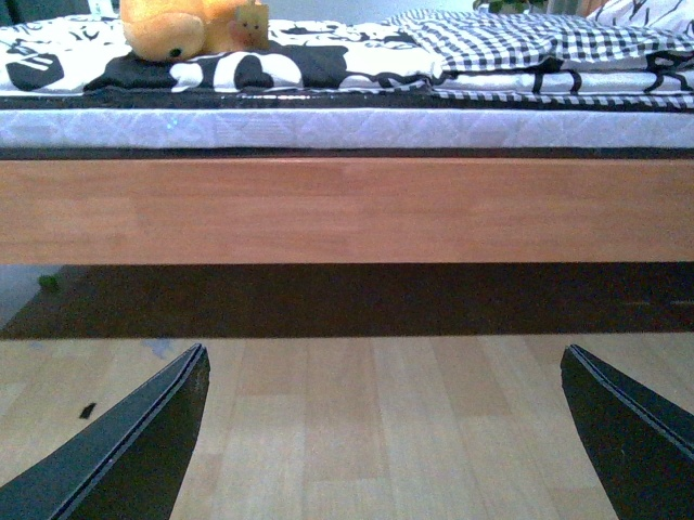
**Question:** Depth to the wood floor seen at (326, 467), please.
**Answer:** 0.675 m.

**Question:** Depth to the spot at pixel (271, 101), please.
**Answer:** 0.619 m.

**Question:** Depth to the spot at pixel (445, 393), please.
**Answer:** 0.816 m.

